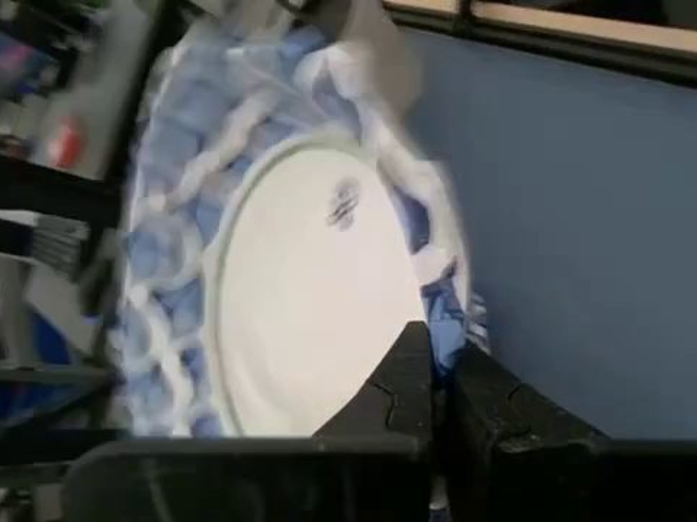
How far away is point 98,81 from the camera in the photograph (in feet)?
3.018

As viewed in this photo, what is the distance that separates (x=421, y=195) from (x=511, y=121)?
0.435 metres

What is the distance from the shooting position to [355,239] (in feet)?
0.420

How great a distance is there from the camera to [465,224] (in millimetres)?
487

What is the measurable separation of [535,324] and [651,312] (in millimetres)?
93

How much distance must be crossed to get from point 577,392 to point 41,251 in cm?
134.8

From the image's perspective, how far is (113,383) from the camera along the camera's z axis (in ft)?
2.233

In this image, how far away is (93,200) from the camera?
53.9 centimetres

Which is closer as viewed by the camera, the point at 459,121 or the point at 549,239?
the point at 549,239

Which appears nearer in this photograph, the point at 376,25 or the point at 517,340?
the point at 517,340

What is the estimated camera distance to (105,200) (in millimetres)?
548

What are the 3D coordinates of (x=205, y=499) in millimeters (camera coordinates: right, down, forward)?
(-11, 18, 37)

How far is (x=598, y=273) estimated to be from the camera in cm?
37.8

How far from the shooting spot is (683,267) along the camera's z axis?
0.335 m

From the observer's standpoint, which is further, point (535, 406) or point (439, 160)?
point (439, 160)

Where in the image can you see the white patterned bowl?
[304, 276]

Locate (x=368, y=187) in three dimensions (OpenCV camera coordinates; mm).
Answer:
(5, -19, 124)

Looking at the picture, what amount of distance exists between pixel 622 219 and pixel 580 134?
0.096 meters
